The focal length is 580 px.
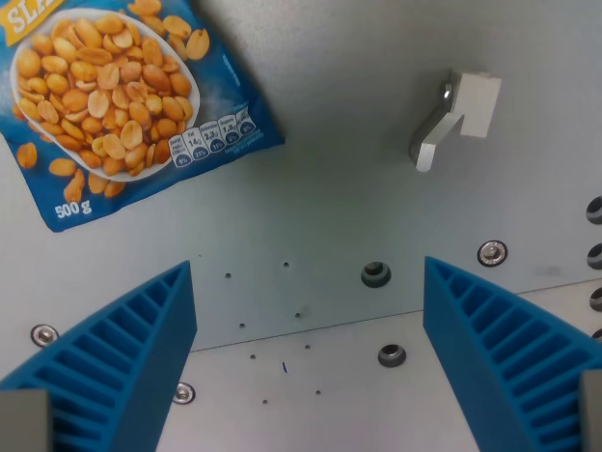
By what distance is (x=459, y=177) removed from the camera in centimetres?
28.5

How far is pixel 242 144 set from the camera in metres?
0.267

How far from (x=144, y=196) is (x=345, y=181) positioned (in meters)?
0.096

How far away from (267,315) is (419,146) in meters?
0.122

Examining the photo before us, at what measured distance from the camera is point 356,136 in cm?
27.6

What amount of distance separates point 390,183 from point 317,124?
0.153 feet

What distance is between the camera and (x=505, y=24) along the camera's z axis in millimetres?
256

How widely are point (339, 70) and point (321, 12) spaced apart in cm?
2.6

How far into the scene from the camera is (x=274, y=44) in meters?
0.258

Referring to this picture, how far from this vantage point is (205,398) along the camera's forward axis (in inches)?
13.43

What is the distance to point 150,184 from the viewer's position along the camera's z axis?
270 millimetres

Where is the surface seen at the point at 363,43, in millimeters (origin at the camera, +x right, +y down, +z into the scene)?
(27, -80, 259)

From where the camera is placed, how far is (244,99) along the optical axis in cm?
26.0

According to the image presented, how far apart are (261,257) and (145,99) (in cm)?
9.8

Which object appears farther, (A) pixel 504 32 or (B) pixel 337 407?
(B) pixel 337 407

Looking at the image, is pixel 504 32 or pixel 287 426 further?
pixel 287 426

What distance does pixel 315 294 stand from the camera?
0.313 metres

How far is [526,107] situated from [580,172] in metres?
0.045

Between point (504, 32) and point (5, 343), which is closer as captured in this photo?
point (504, 32)

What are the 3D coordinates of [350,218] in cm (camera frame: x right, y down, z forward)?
(2.5, -0.4, 29.4)

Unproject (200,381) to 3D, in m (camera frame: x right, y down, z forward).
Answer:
(-0.058, 0.090, 0.336)
